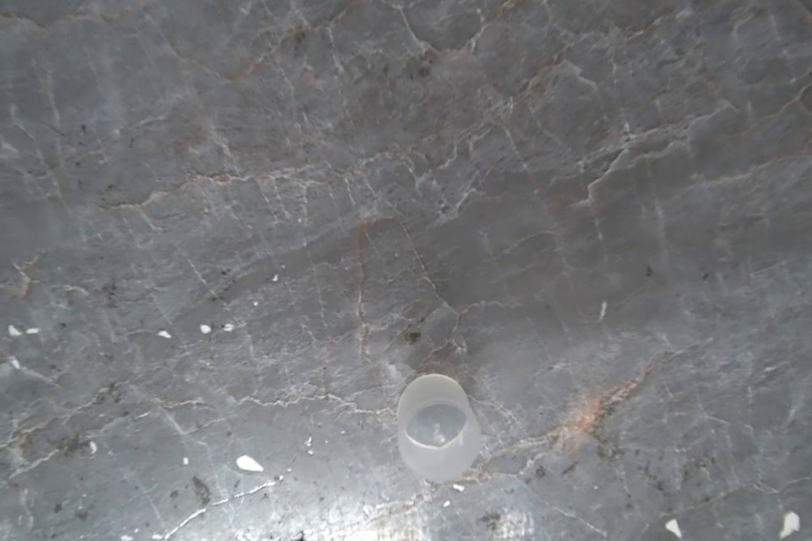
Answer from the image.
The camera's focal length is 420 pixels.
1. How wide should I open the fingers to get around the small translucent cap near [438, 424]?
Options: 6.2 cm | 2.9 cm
2.9 cm
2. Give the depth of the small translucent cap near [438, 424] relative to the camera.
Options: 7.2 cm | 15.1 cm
15.1 cm
